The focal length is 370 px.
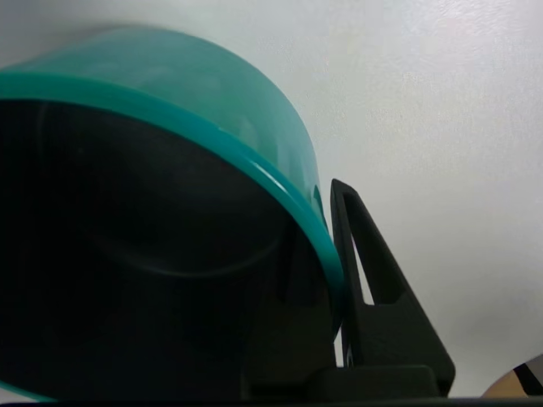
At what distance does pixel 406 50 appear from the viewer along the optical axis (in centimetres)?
13.6

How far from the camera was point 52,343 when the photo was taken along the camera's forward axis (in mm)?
135

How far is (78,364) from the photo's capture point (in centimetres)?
13.6

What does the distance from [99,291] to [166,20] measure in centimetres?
10.9

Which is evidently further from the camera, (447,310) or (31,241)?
(447,310)

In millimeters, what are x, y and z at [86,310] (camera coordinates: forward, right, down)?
(146, -72, 42)

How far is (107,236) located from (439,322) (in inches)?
7.26

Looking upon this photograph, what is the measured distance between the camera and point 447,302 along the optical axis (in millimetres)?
201

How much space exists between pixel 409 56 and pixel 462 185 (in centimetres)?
6.6

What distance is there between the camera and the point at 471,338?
0.709 feet

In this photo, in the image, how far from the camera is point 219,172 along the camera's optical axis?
15.4 cm

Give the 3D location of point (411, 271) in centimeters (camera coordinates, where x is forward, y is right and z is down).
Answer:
(18.9, 7.4, 3.6)

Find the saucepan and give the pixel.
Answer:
[202,85]

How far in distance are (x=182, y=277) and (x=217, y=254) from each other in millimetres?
19

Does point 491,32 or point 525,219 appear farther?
point 525,219

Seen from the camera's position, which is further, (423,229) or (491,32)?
(423,229)

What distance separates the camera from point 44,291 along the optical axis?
0.457ft

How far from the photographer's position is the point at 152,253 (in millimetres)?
167
